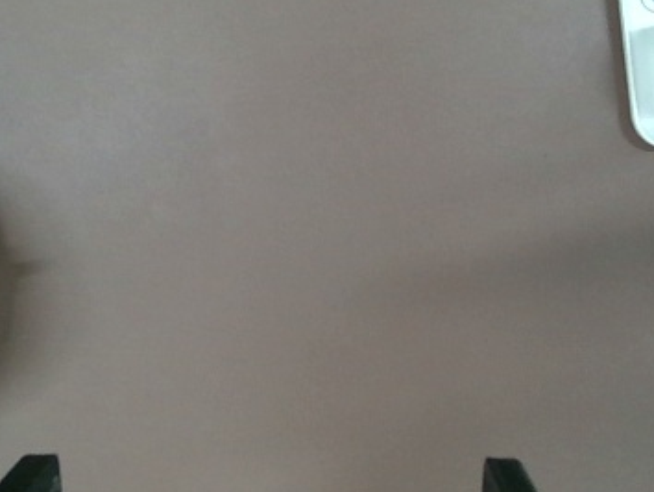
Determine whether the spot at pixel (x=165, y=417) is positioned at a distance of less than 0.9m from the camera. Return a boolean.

true

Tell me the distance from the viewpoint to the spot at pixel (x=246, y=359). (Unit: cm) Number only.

64.3

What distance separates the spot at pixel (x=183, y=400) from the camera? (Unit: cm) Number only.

64.6

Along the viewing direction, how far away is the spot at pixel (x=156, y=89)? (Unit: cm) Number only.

60.5

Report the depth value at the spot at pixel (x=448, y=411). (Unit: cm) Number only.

65.9

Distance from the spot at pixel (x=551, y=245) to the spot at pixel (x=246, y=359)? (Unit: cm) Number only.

29.1

